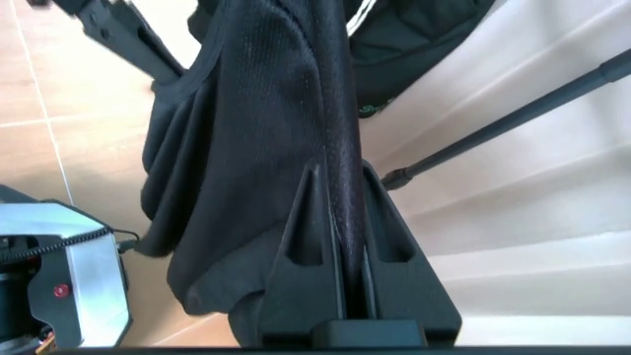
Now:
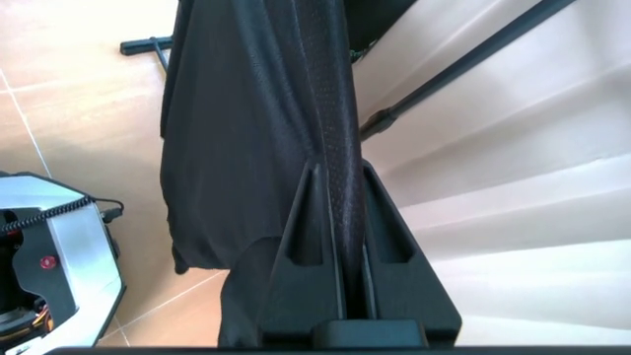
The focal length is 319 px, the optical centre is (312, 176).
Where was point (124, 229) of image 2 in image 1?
[137, 262]
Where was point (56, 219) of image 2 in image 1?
[75, 247]
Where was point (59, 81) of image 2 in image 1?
[93, 113]
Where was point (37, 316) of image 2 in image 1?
[41, 343]
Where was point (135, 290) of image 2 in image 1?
[140, 324]
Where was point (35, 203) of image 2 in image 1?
[58, 230]
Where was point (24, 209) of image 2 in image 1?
[46, 236]
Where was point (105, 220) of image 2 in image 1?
[120, 251]
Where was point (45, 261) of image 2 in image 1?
[59, 289]
